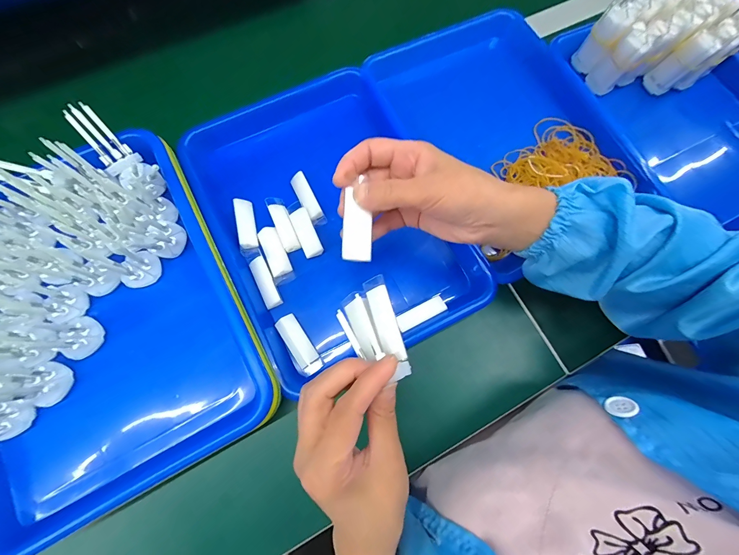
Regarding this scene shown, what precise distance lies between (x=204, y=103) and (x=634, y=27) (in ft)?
2.70

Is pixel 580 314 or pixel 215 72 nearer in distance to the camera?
pixel 580 314

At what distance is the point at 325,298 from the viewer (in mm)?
354

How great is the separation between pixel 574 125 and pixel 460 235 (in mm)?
315

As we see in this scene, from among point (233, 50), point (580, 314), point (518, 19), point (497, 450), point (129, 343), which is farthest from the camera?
point (233, 50)

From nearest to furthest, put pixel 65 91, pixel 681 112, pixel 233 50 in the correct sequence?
pixel 681 112
pixel 65 91
pixel 233 50

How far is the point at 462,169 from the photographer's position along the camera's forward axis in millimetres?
228

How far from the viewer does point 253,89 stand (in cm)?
79.2

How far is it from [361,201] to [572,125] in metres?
0.36

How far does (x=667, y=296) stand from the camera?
0.896ft

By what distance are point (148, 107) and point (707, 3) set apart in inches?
37.69

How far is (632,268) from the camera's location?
259 mm

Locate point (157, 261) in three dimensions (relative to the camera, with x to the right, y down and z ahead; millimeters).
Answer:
(-212, -16, 311)

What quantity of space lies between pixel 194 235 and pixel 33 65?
54.9 cm

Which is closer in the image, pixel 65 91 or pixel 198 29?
pixel 65 91

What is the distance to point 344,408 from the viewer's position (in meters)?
0.18

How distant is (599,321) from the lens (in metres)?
0.34

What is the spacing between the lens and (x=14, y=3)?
1.490 feet

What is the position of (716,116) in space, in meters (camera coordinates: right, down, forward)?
(0.514, -0.238, 0.461)

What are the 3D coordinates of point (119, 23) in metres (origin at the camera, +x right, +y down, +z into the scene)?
(-0.447, -0.454, 0.555)

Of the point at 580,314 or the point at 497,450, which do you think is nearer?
the point at 497,450

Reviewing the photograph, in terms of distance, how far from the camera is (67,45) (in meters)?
0.53

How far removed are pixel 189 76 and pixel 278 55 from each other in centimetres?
21.3
